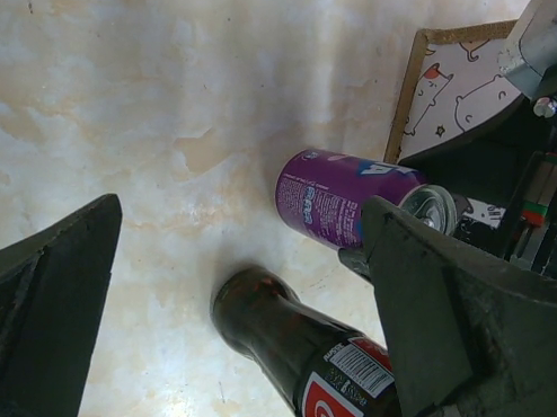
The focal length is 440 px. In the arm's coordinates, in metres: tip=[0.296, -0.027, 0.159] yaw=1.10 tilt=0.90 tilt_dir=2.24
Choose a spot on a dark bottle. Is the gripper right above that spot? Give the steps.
Dark bottle: at (328, 370)
Going straight down, the gripper lands at: (134, 165)
Error right in the picture ≈ 0.069 m
Error up in the picture ≈ -0.097 m
Picture right, in the arm's axes = (cos(yaw), sin(yaw)) = (cos(1.10), sin(1.10)) = (0.454, 0.891)
Picture up, in the arm's axes = (-sin(yaw), cos(yaw)) = (-0.891, 0.454)
Move = error right × picture right + error up × picture up = 0.069 × (0.454, 0.891) + (-0.097) × (-0.891, 0.454) = (0.118, 0.017) m
New position = tip + move = (0.296, -0.027) + (0.118, 0.017) = (0.414, -0.010) m
Distance to move = √(0.118² + 0.017²) = 0.119 m
Lined up (within 0.02 m)? 0.119 ≥ 0.02, so no
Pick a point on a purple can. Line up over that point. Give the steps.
Purple can: at (324, 188)
Going straight down, the gripper lands at: (134, 165)
Error right in the picture ≈ 0.108 m
Error up in the picture ≈ -0.016 m
Picture right, in the arm's axes = (cos(yaw), sin(yaw)) = (cos(1.10), sin(1.10)) = (0.454, 0.891)
Picture up, in the arm's axes = (-sin(yaw), cos(yaw)) = (-0.891, 0.454)
Move = error right × picture right + error up × picture up = 0.108 × (0.454, 0.891) + (-0.016) × (-0.891, 0.454) = (0.063, 0.089) m
New position = tip + move = (0.296, -0.027) + (0.063, 0.089) = (0.359, 0.062) m
Distance to move = √(0.063² + 0.089²) = 0.109 m
Lined up already (within 0.02 m)? 0.109 ≥ 0.02, so no
